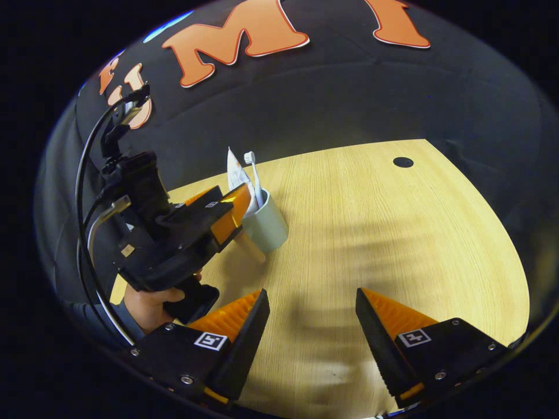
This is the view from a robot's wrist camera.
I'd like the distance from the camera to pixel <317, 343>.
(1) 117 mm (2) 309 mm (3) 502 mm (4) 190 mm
(4) 190 mm
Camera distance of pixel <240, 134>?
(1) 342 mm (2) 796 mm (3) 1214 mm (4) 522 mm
(4) 522 mm
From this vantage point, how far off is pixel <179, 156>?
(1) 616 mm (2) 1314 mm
(1) 616 mm
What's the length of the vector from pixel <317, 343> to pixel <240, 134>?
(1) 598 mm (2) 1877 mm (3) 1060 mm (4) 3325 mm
(1) 598 mm
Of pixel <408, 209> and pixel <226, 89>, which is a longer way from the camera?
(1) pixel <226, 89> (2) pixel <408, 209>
(1) pixel <226, 89>
